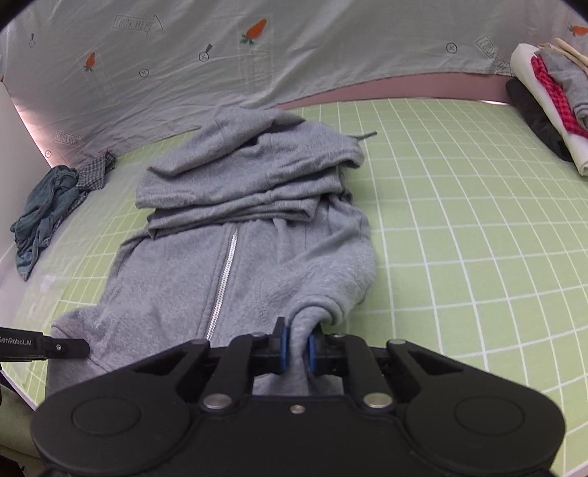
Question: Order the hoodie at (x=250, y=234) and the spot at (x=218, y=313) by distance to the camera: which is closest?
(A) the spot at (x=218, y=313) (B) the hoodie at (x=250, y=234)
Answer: (A)

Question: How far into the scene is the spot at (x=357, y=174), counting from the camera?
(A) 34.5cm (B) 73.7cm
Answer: (A)

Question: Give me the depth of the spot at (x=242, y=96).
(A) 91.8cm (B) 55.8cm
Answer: (B)

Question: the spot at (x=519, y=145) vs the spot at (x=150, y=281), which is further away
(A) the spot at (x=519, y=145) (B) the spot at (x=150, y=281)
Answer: (A)

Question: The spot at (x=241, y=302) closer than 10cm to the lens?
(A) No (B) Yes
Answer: (A)

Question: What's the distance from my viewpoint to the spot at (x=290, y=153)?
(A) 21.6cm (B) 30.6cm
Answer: (B)

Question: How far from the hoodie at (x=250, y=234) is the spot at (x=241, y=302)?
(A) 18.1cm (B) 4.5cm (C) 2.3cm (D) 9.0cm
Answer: (D)

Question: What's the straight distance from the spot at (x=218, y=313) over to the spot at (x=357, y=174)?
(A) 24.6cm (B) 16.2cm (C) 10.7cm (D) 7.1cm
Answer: (A)

